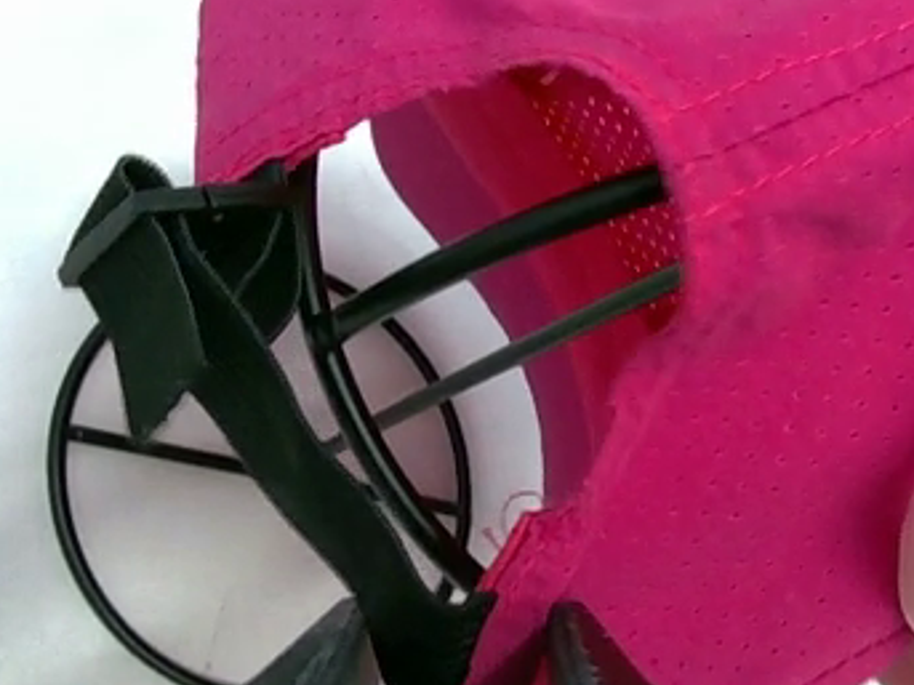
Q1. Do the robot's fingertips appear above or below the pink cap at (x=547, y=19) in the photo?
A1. below

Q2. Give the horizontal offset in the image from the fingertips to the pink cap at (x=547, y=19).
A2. 1.0 centimeters to the right

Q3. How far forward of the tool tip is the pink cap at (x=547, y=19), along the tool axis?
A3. 4.8 centimeters

